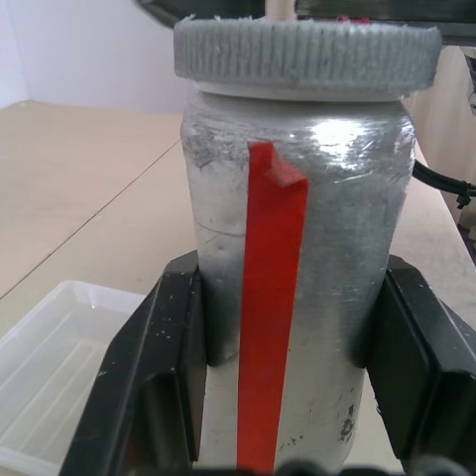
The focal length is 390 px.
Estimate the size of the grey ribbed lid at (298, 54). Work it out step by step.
True size: about 4.3 cm
Opposite edges: (175, 50), (436, 60)
Size in the image = sqrt((436 - 175)^2 + (60 - 50)^2) = 261 px
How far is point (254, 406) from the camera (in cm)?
8.0
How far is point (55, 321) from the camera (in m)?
0.25
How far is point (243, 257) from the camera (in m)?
0.07
